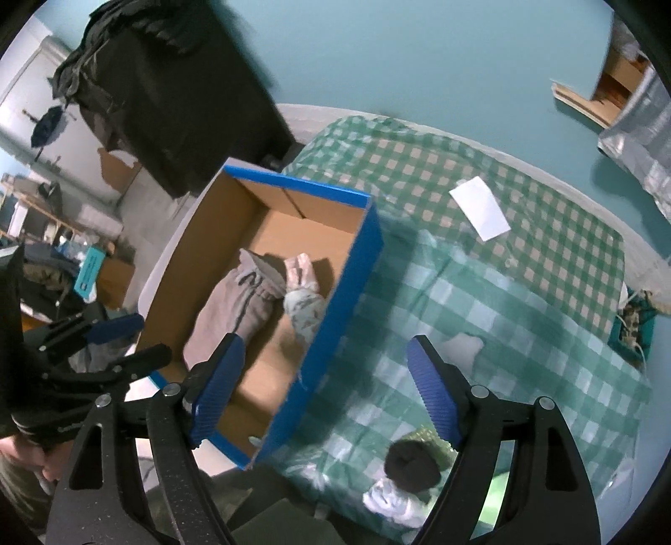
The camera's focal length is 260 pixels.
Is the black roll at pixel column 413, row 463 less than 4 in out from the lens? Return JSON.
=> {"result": false}
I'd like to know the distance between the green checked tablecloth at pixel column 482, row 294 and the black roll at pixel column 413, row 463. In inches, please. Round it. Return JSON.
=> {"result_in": 9}
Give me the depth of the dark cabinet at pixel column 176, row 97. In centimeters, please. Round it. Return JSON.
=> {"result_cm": 60}
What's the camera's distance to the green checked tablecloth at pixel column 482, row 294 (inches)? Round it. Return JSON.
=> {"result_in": 11}
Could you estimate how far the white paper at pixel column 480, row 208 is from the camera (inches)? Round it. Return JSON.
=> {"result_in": 25}
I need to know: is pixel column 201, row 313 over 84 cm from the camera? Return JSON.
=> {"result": false}
